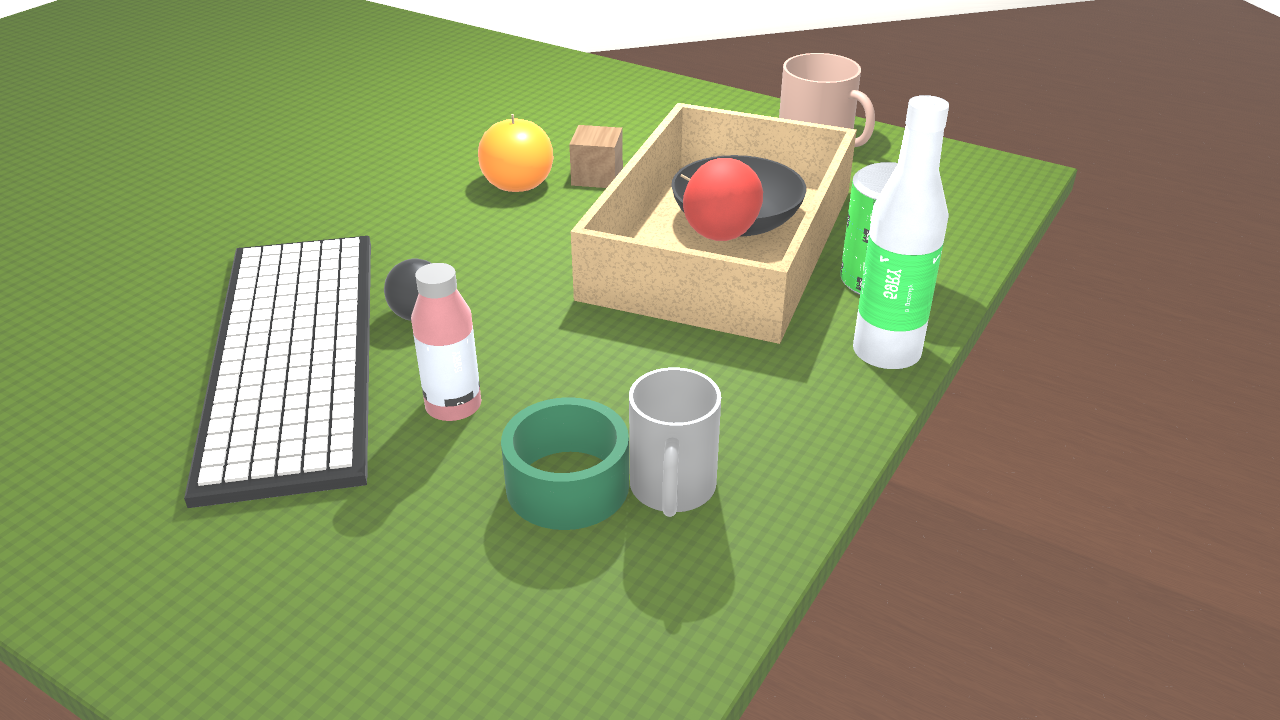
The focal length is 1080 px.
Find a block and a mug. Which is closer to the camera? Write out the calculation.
Block: at (595, 155), depth ≈ 117.3 cm
Mug: at (674, 440), depth ≈ 74.7 cm
Compare the depths: 74.7 < 117.3
Closer to the camera: mug
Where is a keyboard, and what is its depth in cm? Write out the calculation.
Pixel: (288, 375)
Edges: (211, 370), (368, 373)
Span in the image = sqrt((368 - 211)^2 + (373 - 370)^2) = 157 px
Real span ≈ 13.3 cm
Distance = focal length * real span / span in the image = 1080 * 13.3 / 157 = 91.5 cm
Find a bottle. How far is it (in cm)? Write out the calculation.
Pixel: (905, 245)
Edges: (881, 367), (932, 96)
Span in the image = sqrt((932 - 881)^2 + (367 - 96)^2) = 276 px
Real span ≈ 23.5 cm
Distance = focal length * real span / span in the image = 1080 * 23.5 / 276 = 92.0 cm
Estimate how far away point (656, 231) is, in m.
1.114
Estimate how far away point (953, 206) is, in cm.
116.1
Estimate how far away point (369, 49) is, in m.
1.526
